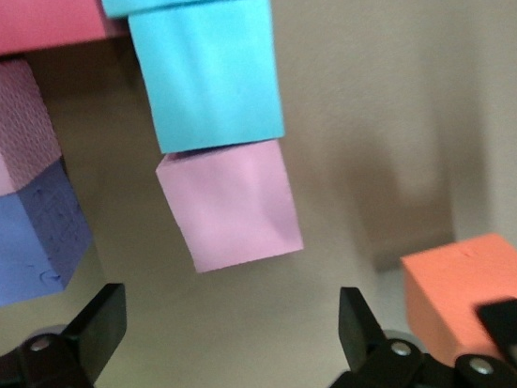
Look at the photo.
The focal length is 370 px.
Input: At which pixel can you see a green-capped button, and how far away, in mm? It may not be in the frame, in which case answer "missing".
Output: missing
Input: Find a purple block. Give the pixel, then the depth in mm. It may not be in the frame, in which case answer "missing".
Output: <10, 239>, 183 millimeters
Input: Locate a pink block with one point. It may not be in the frame, in which case answer "missing".
Output: <230, 207>
